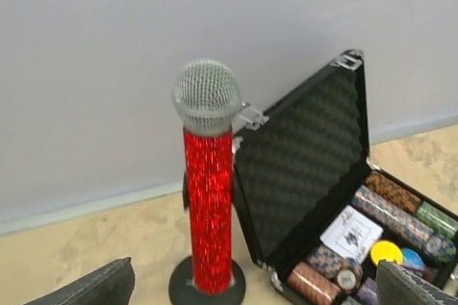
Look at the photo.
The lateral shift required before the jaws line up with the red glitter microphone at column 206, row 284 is 62 mm left.
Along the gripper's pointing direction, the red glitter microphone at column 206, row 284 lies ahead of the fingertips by 131 mm.
